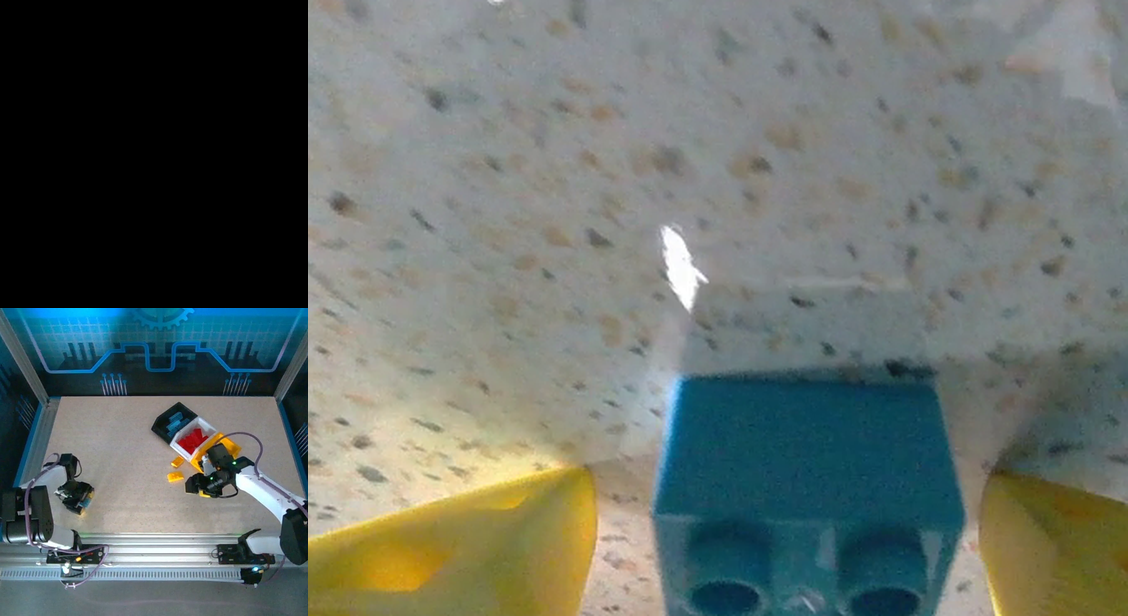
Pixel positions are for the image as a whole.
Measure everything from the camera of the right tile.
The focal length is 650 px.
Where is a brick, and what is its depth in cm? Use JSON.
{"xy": [809, 508], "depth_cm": 6.6}
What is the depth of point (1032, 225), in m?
0.066
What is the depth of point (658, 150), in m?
0.063
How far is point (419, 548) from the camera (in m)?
0.070
